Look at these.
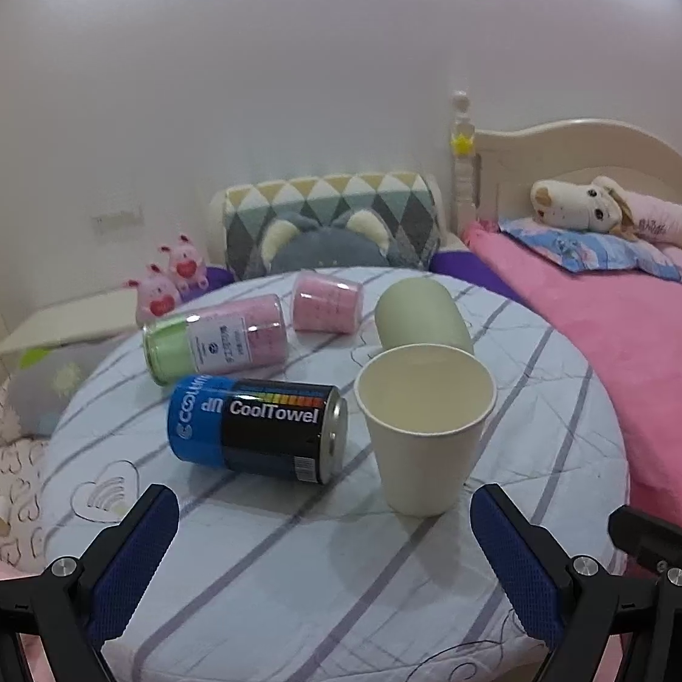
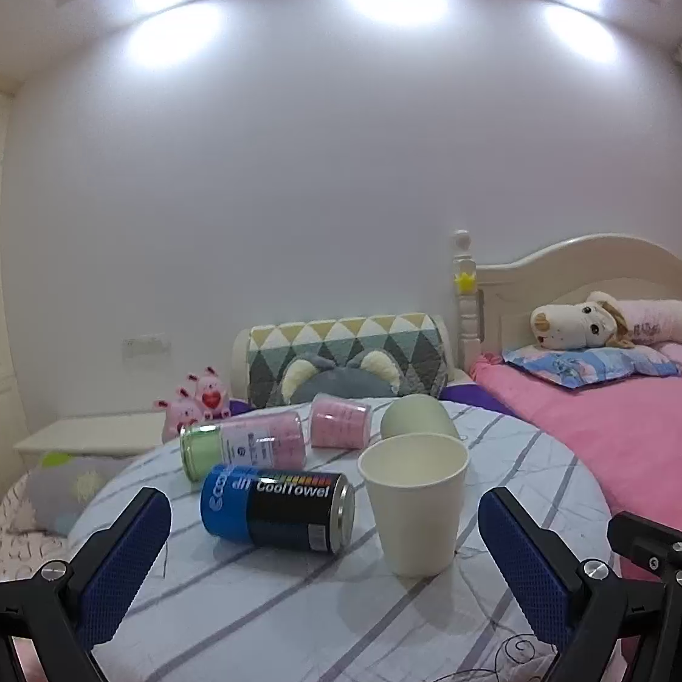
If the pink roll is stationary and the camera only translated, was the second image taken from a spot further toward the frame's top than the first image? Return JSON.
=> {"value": "yes"}
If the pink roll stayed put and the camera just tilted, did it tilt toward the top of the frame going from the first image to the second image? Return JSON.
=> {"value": "yes"}
